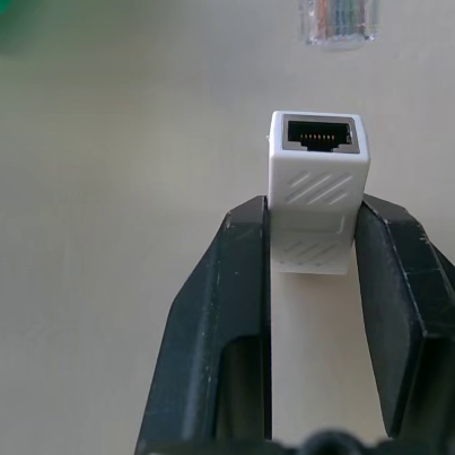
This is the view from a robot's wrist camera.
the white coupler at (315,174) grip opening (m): 0.02
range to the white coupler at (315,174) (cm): 9
